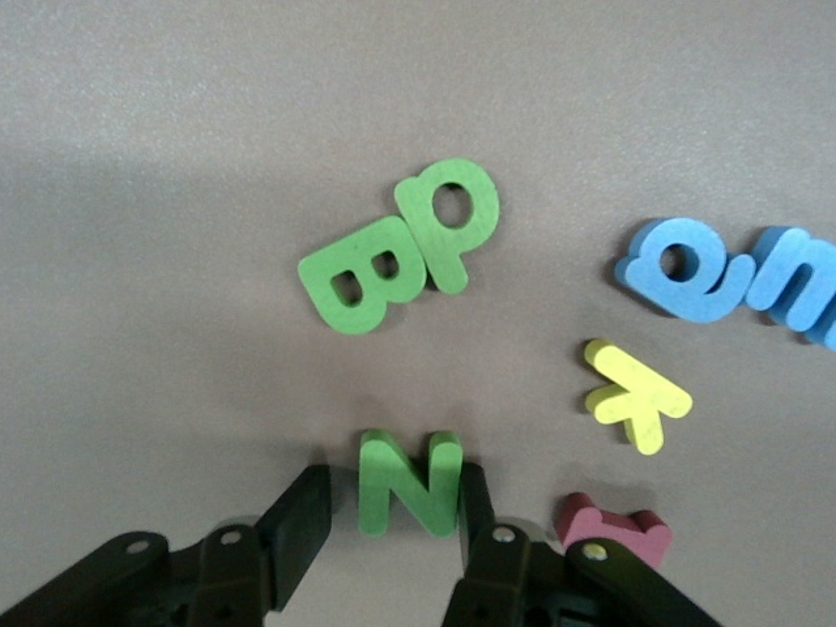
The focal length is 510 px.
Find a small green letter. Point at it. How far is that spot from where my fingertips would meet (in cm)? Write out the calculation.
Where the fingertips would meet: at (390, 510), depth ≈ 16.4 cm
Small green letter: at (387, 470), depth ≈ 14.4 cm
Forward = object depth - fingertip depth = 14.4 - 16.4 = -2.0 cm
Right of the fingertips ≈ 0.0 cm
Down from the fingertips ≈ -1.9 cm
Straight-line distance = sqrt(forward^2 + right^2 + down^2) = sqrt((-2.0)^2 + 0.0^2 + (-1.9)^2) = 2.8 cm
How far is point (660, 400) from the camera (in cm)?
14.3
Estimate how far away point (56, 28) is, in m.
0.123
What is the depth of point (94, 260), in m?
0.136
